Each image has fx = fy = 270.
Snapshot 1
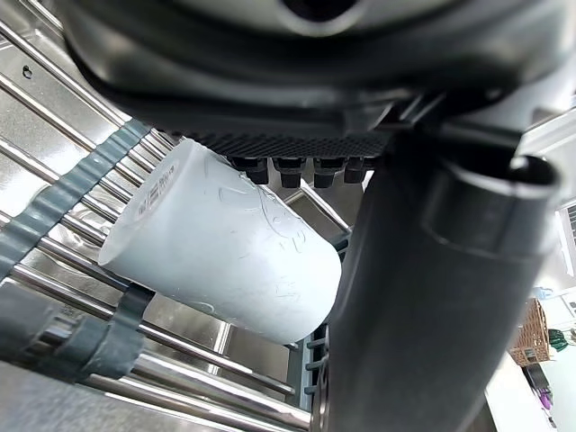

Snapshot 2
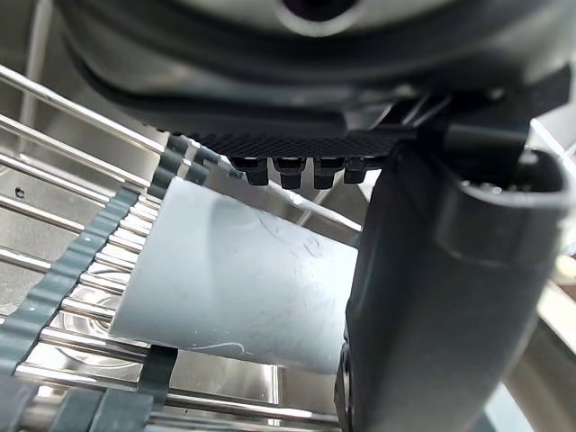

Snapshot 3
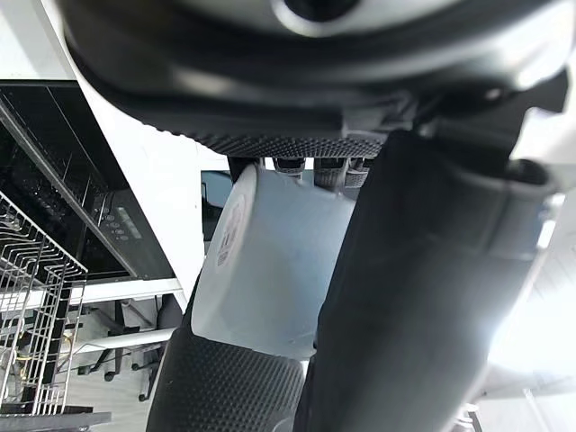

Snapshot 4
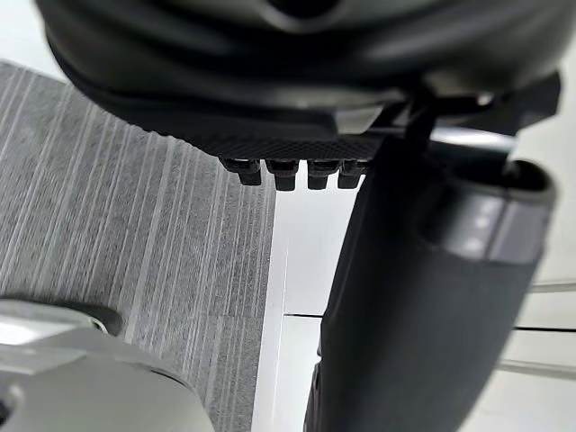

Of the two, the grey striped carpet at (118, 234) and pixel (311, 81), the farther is the grey striped carpet at (118, 234).
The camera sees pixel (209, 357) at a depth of 593 millimetres.
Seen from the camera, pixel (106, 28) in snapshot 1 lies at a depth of 40 millimetres.
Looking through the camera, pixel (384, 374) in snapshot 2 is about 58 millimetres away.
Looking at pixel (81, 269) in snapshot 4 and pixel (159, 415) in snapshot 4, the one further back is pixel (81, 269) in snapshot 4.
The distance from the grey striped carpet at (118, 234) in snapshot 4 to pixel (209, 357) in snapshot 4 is 325 millimetres.
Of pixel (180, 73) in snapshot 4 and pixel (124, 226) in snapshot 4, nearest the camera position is pixel (180, 73) in snapshot 4.
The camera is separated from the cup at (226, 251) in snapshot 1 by 116 millimetres.
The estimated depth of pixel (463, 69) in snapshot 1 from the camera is 42 millimetres.
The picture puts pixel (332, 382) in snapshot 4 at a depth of 63 millimetres.
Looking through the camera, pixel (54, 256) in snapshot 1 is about 126 millimetres away.
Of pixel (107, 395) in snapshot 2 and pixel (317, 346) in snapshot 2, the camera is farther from pixel (317, 346) in snapshot 2.
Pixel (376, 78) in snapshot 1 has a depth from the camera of 43 millimetres.
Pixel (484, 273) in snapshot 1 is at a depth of 47 millimetres.
